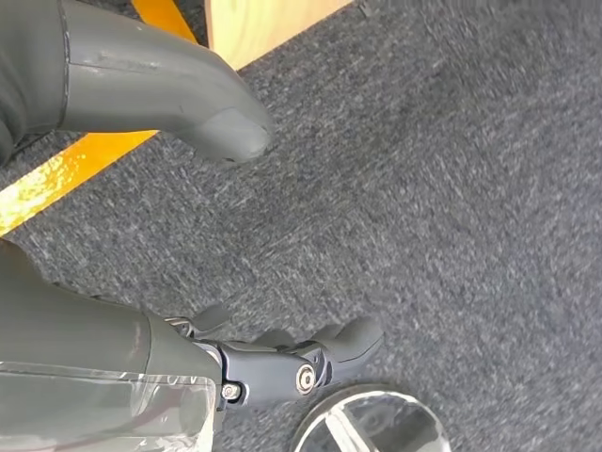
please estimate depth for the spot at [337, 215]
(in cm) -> 76.6 cm
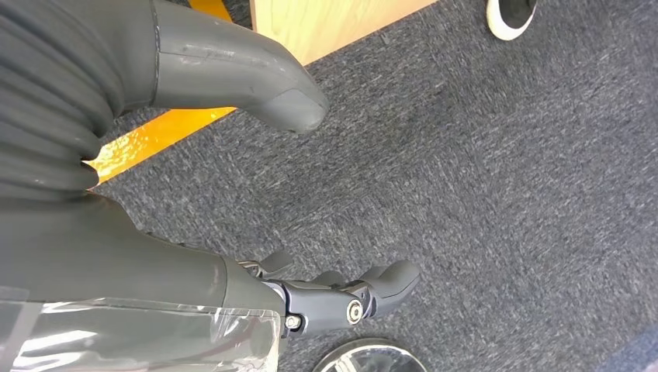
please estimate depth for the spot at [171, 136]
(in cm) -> 70.0 cm
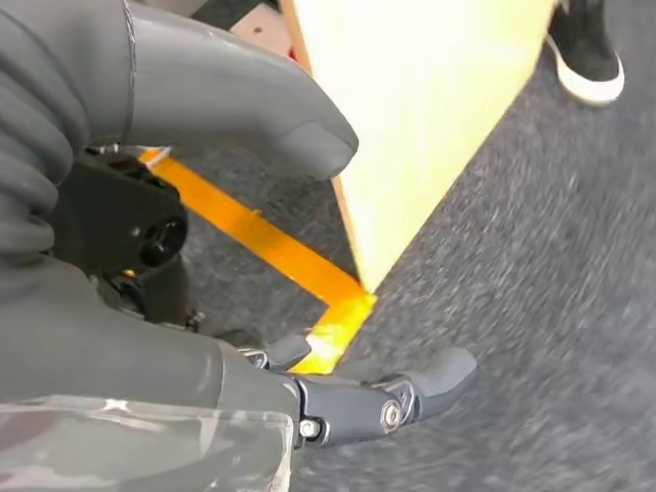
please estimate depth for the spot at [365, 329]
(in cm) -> 70.8 cm
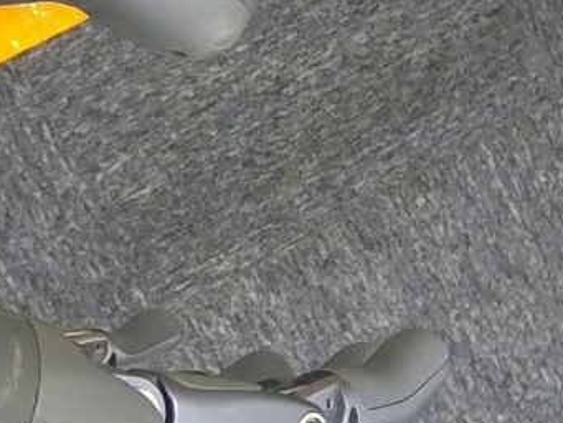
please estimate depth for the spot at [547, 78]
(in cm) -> 81.4 cm
